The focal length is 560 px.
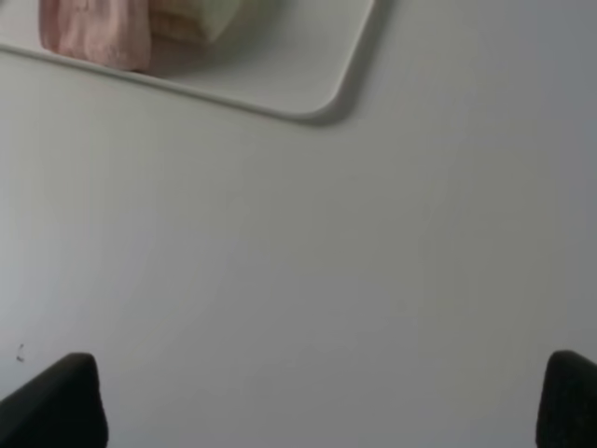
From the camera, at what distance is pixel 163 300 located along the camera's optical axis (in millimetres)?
383

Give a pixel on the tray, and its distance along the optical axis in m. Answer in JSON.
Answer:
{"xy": [318, 93], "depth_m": 0.456}

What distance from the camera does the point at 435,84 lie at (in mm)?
455

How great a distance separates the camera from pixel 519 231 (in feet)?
1.299

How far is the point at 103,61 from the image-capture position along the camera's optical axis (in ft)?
1.500

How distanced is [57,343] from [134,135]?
167 mm

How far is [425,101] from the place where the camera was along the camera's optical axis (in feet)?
1.471

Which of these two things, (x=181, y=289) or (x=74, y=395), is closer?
(x=74, y=395)

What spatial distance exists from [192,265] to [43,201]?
0.419ft

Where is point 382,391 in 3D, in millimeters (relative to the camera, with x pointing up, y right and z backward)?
(-101, 53, -350)

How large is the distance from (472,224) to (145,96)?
0.276m

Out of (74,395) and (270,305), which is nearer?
(74,395)

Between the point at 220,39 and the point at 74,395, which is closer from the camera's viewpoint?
the point at 74,395

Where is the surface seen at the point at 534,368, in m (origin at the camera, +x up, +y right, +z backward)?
(-0.087, 0.147, -0.353)

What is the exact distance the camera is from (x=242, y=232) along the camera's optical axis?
15.89 inches

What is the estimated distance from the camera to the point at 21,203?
0.422 metres

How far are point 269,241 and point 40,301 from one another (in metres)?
0.161

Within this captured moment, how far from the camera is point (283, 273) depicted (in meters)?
0.388
